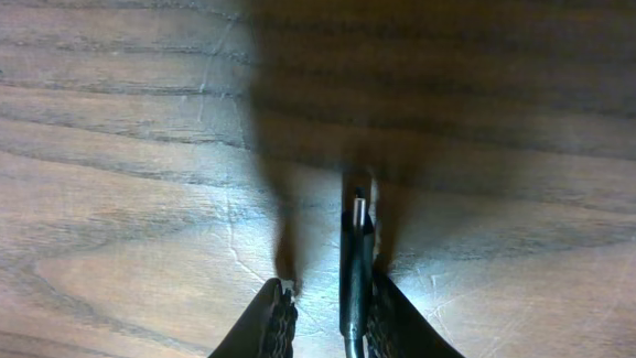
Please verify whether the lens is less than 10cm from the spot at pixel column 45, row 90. Yes.
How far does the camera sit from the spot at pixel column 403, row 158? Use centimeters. Close to 7.5cm.
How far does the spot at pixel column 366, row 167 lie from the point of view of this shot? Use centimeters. 7.7cm from the camera.
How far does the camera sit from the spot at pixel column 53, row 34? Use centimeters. Roughly 6.9cm.
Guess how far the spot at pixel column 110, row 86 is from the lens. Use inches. That's 2.9in.
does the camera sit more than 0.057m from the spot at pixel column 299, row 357 Yes.
